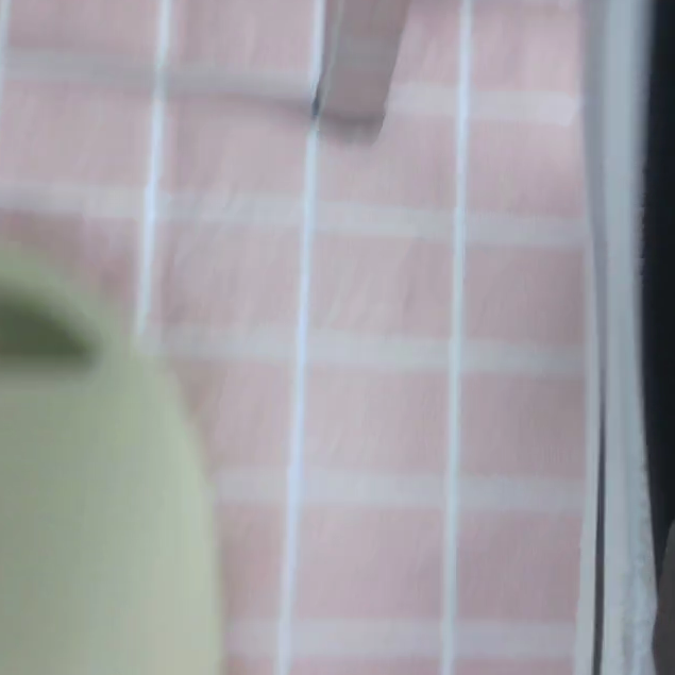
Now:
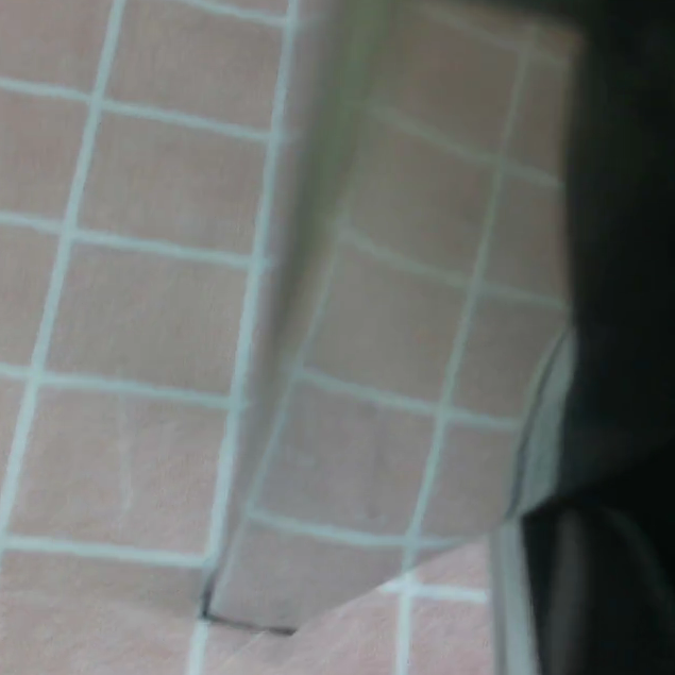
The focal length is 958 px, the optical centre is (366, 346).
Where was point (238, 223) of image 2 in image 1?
out of view
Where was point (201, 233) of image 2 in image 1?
out of view
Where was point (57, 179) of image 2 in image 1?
out of view
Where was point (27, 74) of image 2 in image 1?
out of view
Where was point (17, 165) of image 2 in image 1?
out of view
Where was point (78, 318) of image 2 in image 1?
out of view
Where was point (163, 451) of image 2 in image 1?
[255, 33]
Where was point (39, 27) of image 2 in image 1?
out of view
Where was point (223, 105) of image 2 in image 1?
out of view
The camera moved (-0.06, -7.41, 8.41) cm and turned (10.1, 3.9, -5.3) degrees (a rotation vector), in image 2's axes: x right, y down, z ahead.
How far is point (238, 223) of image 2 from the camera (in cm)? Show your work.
In image 1: out of view, so can't triangulate
Depth by eye ~ 25.5 cm
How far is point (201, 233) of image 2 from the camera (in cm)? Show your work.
In image 1: out of view, so can't triangulate
Depth by eye ~ 25.2 cm
